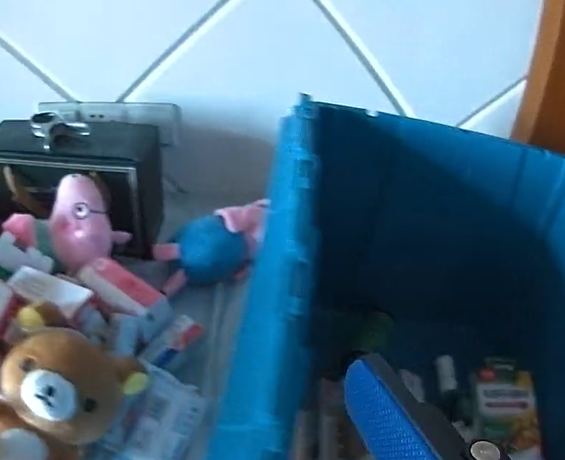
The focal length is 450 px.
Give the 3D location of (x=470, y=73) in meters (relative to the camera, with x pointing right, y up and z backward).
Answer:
(0.334, 0.256, -0.684)

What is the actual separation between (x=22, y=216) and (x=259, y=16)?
0.445 m

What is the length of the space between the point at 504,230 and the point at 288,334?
1.395ft

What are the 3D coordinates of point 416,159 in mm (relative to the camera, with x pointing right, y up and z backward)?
(154, 77, -484)

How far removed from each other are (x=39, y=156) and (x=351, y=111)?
0.416m

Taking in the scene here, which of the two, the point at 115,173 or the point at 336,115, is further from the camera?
the point at 115,173

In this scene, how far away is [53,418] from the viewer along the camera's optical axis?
1.027ft

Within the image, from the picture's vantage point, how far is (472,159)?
47.9cm

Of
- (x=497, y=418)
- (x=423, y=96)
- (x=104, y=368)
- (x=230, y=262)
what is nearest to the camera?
(x=104, y=368)

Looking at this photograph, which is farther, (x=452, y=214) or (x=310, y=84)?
(x=310, y=84)

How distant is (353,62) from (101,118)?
1.405ft

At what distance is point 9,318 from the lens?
15.44 inches

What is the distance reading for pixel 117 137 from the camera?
1.934 feet

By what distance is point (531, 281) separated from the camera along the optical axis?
546mm

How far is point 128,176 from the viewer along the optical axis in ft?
1.834

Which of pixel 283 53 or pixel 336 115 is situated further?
pixel 283 53

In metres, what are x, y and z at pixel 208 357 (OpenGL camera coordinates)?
(-0.085, -0.155, -0.520)

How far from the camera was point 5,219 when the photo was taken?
0.605 meters

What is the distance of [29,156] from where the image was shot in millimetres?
541

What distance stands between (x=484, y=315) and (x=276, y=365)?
51.0 centimetres

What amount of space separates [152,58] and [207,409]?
1.704 ft

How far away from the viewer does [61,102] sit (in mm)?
674

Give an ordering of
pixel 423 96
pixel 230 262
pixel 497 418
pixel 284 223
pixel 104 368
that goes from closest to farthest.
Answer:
1. pixel 284 223
2. pixel 104 368
3. pixel 497 418
4. pixel 230 262
5. pixel 423 96
